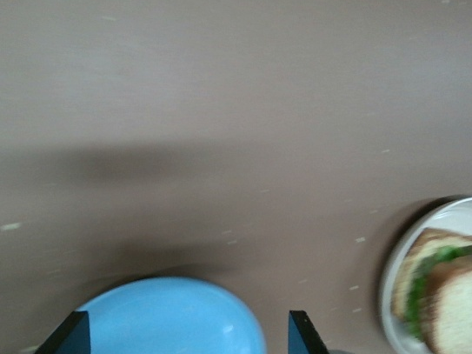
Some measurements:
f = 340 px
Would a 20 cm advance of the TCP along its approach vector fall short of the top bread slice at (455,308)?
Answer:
no
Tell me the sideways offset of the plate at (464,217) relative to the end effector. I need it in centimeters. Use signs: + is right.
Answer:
29.6
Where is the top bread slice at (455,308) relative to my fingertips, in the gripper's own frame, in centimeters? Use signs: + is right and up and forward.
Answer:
(24.1, -6.3, 14.8)
